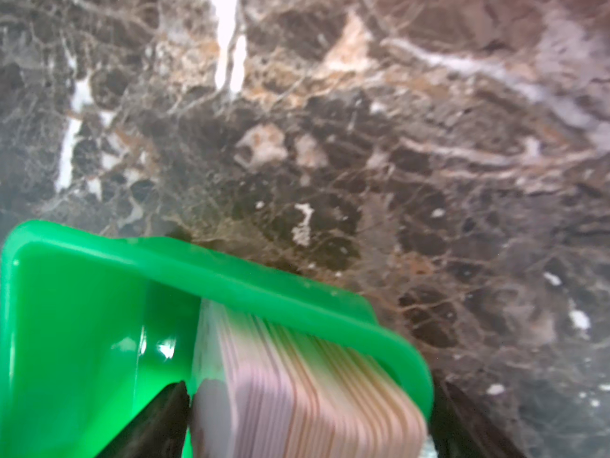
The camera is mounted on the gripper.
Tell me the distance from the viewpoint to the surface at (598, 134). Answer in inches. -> 3.1in
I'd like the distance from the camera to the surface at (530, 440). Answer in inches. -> 3.7in
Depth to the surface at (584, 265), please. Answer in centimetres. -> 8.4cm
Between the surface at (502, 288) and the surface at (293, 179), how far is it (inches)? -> 2.6in
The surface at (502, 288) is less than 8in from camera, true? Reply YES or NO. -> YES
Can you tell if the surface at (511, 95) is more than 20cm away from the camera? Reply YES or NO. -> NO
